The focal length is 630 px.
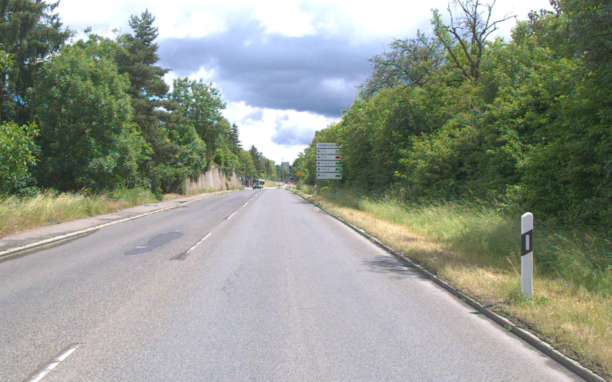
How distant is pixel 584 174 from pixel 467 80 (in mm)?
17462

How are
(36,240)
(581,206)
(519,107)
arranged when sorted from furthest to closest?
(519,107)
(36,240)
(581,206)

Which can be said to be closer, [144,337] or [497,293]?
[144,337]

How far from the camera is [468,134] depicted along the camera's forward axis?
26.2 meters

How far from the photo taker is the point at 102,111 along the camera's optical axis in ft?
105

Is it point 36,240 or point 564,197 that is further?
point 36,240

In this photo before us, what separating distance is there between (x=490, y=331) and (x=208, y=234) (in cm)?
1153

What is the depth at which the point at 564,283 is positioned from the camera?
9.42 meters

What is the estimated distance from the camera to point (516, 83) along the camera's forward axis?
24058 millimetres

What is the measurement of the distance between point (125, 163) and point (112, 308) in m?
26.9

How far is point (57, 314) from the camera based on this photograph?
283 inches

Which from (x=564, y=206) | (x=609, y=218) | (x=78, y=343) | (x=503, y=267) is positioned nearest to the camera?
(x=78, y=343)

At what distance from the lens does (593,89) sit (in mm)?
13618

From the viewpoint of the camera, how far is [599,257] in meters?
10.9

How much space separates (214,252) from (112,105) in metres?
19.9

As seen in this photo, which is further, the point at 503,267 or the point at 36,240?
the point at 36,240

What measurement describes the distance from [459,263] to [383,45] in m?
34.7

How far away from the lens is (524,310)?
7052 millimetres

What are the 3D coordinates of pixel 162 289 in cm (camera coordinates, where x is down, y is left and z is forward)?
(130, 198, 868)

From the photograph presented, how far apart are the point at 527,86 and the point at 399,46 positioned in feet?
74.6

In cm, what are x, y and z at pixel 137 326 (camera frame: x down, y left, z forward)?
(135, 177, 659)

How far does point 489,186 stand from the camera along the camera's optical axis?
20.4 meters

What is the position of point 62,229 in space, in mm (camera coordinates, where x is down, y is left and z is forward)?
(1241, 8373, 21492)
